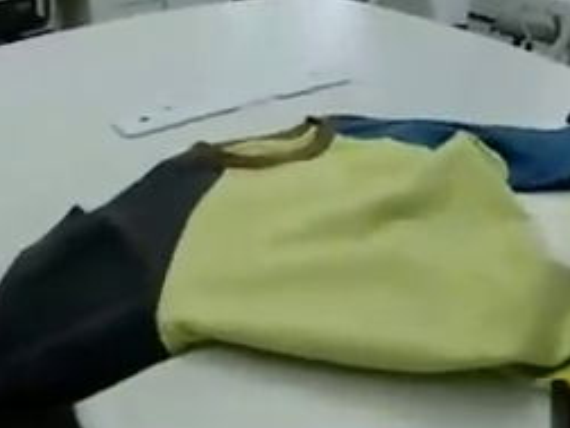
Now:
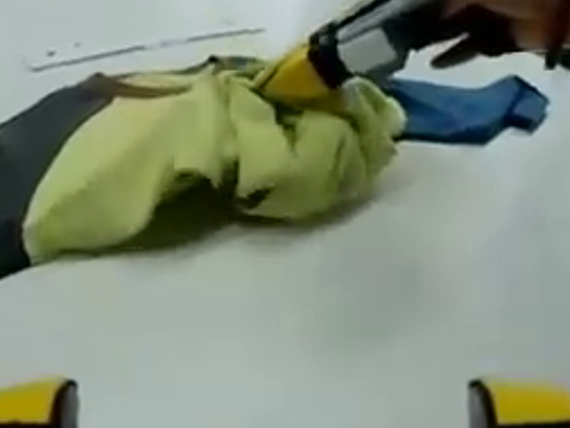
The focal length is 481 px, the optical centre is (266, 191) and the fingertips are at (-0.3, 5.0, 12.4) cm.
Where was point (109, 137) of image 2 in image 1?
[229, 214]
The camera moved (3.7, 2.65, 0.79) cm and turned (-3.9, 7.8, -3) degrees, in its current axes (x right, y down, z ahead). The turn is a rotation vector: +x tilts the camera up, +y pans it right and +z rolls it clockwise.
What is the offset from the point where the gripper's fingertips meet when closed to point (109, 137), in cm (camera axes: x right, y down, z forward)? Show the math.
Same point in image 1: (229, 214)
Lens distortion: too large to triangulate
Depth by eye: about 32.2 cm
Right of the camera: about -10.9 cm
Down from the camera: about -3.8 cm
Offset = (right, down, depth) - fingertips = (-10.9, -3.8, 32.2) - (-0.3, 5.0, 12.4) = (-10.6, -8.8, 19.8) cm
Would closing now pinch that exact spot? no
